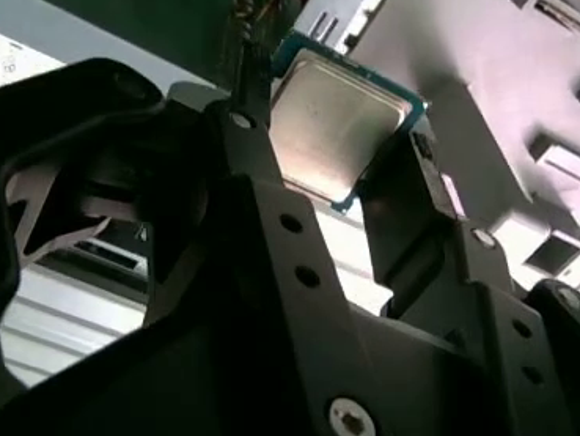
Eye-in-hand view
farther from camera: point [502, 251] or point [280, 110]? Point [280, 110]
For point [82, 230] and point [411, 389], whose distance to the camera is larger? Point [82, 230]
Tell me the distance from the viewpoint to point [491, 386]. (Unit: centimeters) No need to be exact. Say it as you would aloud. Eight centimetres
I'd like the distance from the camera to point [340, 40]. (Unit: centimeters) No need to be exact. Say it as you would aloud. Twenty centimetres
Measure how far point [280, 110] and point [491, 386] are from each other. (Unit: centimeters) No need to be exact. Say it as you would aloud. Eight centimetres
